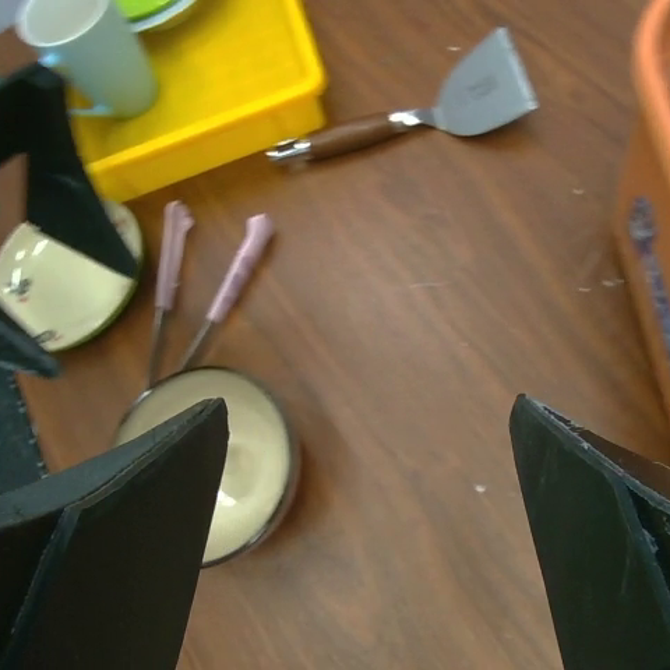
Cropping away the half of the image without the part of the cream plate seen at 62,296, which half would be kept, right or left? Left
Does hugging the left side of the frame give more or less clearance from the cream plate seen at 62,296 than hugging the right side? Less
